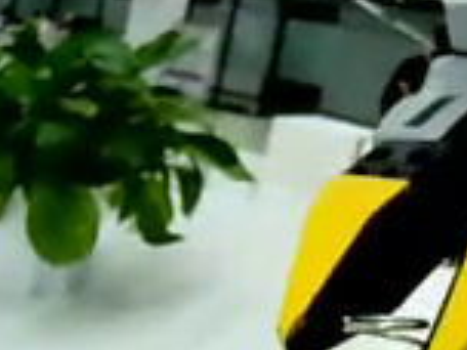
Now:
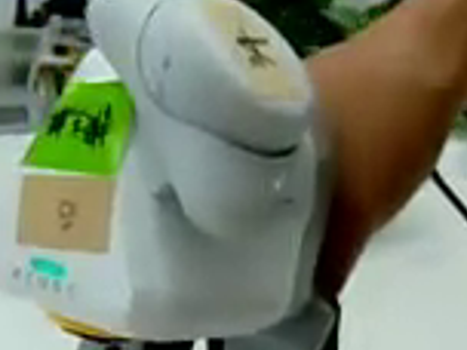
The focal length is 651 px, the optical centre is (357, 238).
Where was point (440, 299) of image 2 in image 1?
out of view
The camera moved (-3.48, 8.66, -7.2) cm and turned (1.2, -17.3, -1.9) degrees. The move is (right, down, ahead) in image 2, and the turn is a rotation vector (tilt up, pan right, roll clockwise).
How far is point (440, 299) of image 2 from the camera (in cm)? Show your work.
In image 1: out of view, so can't triangulate
Depth by eye ≈ 66.0 cm
